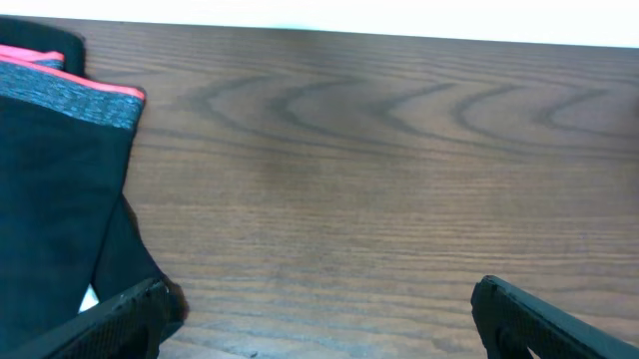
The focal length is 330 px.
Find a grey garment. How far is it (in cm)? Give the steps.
Location: (103, 108)
Edge pixels: (63, 113), (72, 81)
Size in pixels = √((72 - 63)² + (113 - 81)²) = 33 px
True size ≈ 3.4 cm
Depth = focal length · true size / size in pixels = 330 · 3.4 / 33 = 34.0 cm
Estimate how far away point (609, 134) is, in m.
0.386
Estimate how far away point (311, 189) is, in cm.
33.4
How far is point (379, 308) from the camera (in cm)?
30.9
